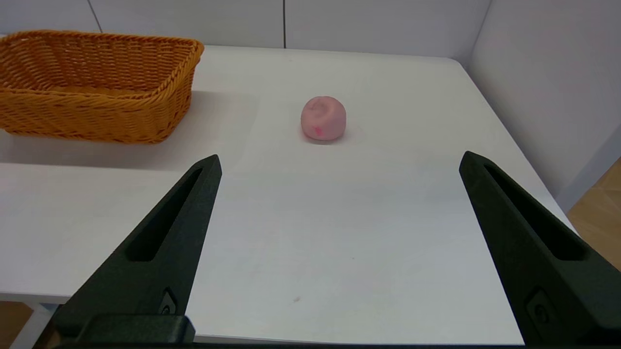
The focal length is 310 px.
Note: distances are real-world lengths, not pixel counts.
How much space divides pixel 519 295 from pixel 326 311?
181 millimetres

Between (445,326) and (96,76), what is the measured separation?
583mm

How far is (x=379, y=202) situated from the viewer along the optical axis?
0.337 m

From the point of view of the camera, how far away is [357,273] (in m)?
0.271

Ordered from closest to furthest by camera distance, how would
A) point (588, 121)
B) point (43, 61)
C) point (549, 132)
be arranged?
point (588, 121) < point (549, 132) < point (43, 61)

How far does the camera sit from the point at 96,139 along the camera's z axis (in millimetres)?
407

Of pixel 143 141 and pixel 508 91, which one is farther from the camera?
pixel 508 91

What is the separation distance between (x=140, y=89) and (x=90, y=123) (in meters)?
0.148

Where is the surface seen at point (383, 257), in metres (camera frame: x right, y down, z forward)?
(0.065, 0.073, 0.283)

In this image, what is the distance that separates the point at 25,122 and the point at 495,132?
2.039 feet

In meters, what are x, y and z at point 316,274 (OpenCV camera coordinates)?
(0.004, 0.084, 0.270)

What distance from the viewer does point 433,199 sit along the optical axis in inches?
13.40

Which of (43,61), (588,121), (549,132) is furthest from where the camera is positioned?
(43,61)

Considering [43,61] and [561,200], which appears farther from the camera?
[43,61]

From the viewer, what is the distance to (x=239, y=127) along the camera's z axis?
0.446 m

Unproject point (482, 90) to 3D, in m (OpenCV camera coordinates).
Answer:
(0.319, -0.161, 0.578)

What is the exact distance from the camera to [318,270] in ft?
0.896

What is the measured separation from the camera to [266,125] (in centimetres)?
44.9

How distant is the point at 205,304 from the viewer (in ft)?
0.812

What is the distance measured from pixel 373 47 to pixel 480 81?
0.724 ft

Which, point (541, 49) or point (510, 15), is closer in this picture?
point (541, 49)

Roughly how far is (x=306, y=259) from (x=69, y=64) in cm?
49.4

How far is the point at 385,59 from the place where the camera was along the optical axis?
648mm
